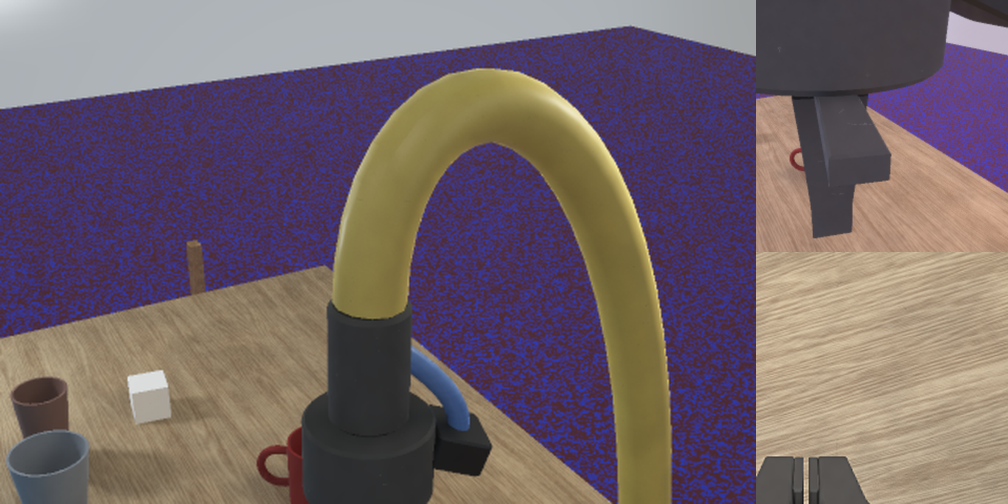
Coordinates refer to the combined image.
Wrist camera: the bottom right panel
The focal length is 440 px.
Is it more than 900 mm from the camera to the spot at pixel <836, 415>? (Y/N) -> N
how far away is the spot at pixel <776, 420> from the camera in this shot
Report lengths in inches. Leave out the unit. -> 14.7
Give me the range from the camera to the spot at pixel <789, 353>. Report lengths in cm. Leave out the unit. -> 35.9
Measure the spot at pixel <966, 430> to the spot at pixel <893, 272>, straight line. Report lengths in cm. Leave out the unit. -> 15.0
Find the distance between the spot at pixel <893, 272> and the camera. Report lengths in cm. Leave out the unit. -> 35.5
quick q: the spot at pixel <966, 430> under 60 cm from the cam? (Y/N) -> Y
